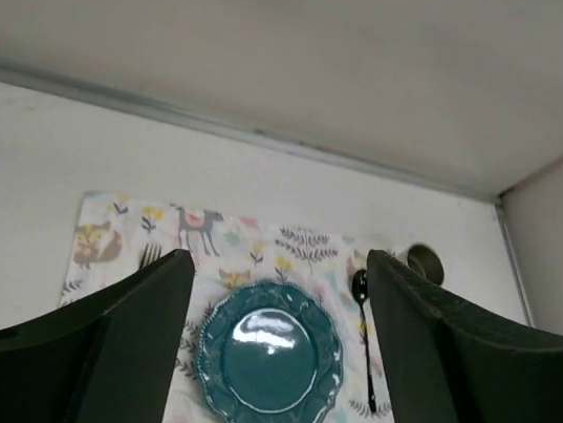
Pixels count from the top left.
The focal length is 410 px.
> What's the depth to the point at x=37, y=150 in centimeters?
53.9 centimeters
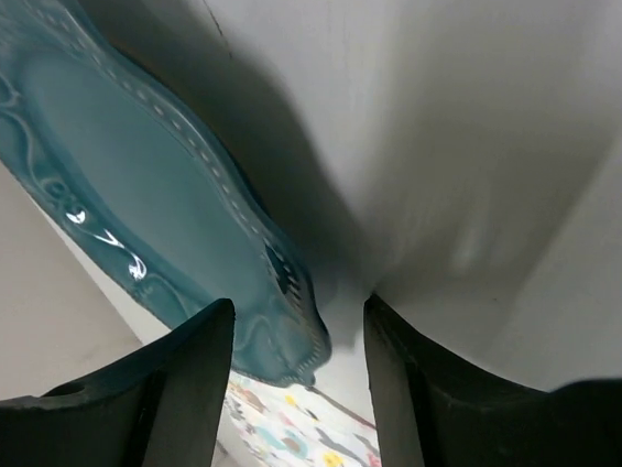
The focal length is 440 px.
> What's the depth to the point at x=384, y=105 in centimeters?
9.8 centimeters
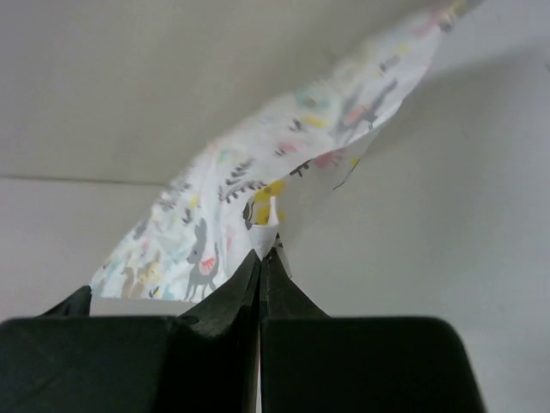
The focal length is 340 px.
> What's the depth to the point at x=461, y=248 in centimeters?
38.6 centimeters
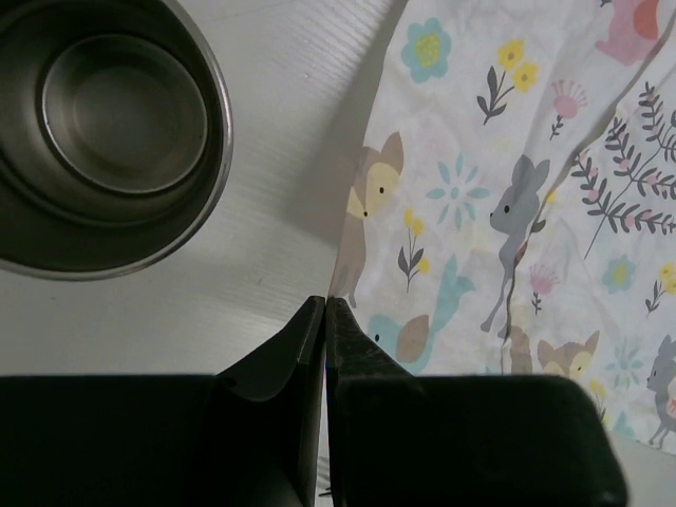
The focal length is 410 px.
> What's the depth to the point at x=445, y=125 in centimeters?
20.2 centimeters
